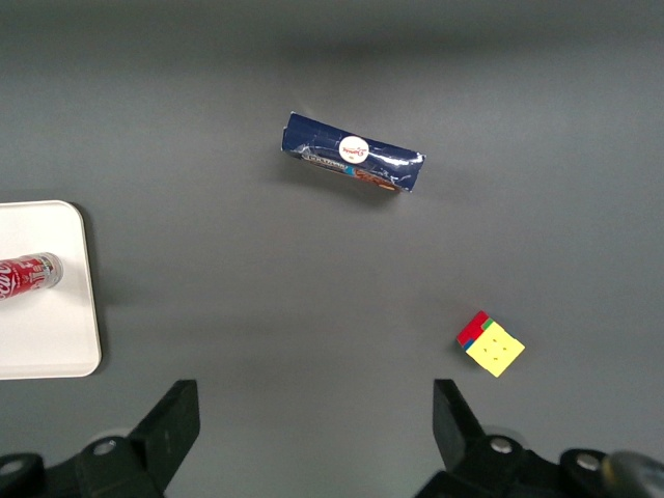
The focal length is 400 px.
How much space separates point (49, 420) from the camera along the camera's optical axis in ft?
2.047

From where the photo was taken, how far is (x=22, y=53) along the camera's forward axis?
1.818 feet

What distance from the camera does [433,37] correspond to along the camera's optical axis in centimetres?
53.3

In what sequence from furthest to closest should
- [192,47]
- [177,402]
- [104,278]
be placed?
[104,278], [192,47], [177,402]

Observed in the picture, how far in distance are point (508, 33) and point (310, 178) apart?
0.328 meters

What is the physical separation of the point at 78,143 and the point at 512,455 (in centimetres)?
66.1

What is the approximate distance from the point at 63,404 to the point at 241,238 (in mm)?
391

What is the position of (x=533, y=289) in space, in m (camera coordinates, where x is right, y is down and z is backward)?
(0.282, 0.058, -0.571)

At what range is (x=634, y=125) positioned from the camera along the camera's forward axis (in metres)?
0.538

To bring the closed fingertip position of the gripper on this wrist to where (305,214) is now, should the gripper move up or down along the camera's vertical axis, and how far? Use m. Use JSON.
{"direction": "up", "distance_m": 0.103}

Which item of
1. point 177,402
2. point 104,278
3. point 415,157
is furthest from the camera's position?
point 104,278

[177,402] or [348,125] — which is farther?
[348,125]

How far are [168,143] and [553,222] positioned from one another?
0.554 meters

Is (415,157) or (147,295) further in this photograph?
(147,295)

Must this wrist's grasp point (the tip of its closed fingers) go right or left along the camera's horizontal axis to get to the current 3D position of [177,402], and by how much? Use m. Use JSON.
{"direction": "left", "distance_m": 0.040}

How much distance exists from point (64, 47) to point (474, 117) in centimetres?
57.6

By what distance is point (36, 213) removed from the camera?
58.1 cm

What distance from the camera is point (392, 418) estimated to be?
0.603 meters

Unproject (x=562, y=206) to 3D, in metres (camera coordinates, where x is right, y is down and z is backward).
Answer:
(0.316, -0.059, -0.554)

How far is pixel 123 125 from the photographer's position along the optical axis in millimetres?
562

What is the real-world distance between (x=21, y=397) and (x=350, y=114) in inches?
26.22

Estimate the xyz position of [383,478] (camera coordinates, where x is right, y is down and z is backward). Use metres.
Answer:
(0.072, 0.356, -0.616)

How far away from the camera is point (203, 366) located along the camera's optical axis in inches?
23.78

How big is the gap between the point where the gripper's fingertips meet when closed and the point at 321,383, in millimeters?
469

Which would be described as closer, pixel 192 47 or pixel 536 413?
pixel 192 47

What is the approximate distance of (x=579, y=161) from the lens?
54.6 centimetres

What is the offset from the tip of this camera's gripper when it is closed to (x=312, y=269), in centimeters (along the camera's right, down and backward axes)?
(-2.5, -2.5, -42.4)
